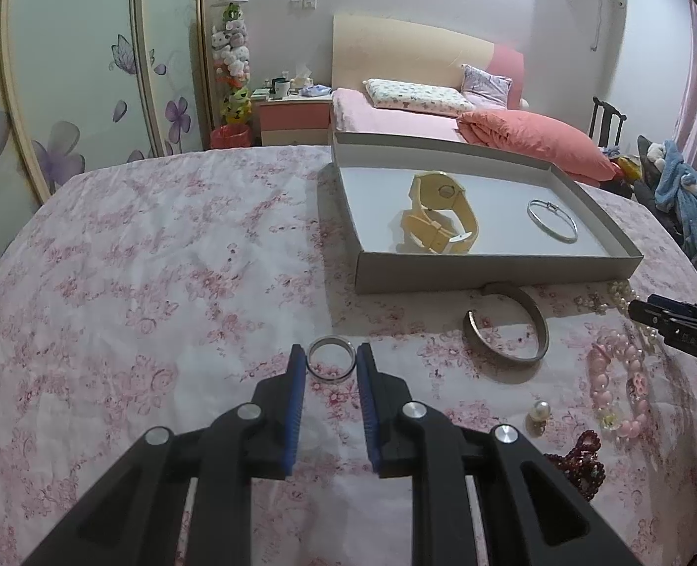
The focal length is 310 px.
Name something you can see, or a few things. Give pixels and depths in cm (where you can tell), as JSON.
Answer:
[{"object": "pearl earring", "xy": [539, 410], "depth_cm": 13.4}, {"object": "grey cuff bangle", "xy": [538, 323]}, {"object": "grey tray", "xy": [481, 274], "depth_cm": 19.0}, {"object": "silver ring", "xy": [332, 379]}, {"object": "thin silver bangle", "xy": [536, 219]}, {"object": "pink bead bracelet", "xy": [615, 383]}]

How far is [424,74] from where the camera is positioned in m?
1.684

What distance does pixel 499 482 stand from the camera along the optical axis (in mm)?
51

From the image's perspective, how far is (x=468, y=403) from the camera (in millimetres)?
146

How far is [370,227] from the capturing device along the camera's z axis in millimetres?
240

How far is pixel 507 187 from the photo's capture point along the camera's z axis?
1.065 ft

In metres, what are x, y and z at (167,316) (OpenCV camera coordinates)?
(-0.114, 0.022, 0.166)

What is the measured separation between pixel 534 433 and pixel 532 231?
20.6cm

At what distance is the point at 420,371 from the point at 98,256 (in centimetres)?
26.7

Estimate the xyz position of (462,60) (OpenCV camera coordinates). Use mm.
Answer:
(823, -1547, 1600)

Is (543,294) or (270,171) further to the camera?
(270,171)

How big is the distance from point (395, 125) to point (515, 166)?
1.123 meters

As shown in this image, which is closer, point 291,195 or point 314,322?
point 314,322

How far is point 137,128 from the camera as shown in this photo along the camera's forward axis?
958 mm

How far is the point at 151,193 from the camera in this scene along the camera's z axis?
0.267 metres

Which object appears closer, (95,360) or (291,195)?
(95,360)

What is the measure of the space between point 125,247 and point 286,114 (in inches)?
67.42

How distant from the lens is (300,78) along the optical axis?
1.618 metres
